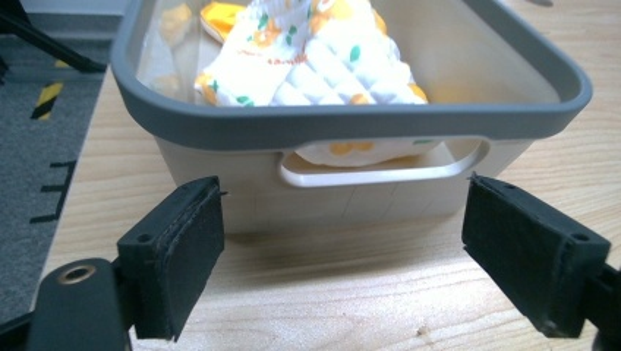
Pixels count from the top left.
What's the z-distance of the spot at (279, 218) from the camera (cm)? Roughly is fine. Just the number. 16
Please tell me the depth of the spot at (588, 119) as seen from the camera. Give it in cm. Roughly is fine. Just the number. 28
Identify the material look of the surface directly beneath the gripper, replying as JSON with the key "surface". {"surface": "light wood-grain tabletop"}
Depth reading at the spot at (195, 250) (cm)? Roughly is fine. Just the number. 8
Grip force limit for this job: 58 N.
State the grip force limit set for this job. 58 N
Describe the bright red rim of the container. The rim is grey, not red.
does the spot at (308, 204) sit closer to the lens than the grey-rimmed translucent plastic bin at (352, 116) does No
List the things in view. A grey-rimmed plastic bin holding white quilted fabric with an orange and green print, two black gripper fingers, a wooden tabletop and a grey floor with markings are in view.
